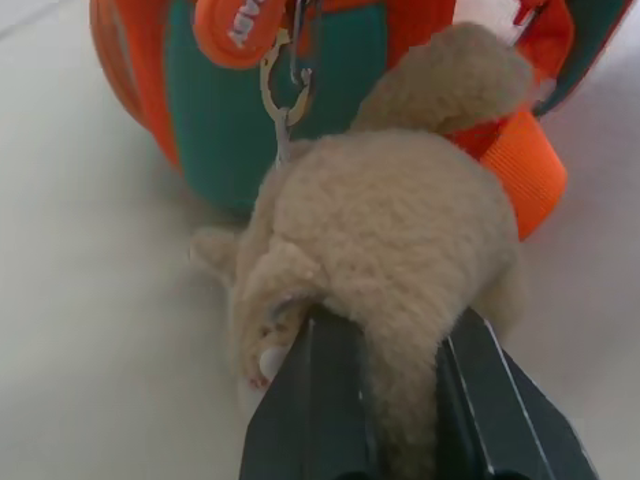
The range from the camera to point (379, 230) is 8 cm.
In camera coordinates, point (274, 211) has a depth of 9 cm.
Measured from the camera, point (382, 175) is 9 cm away.
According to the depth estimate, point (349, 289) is 7 cm from the camera.
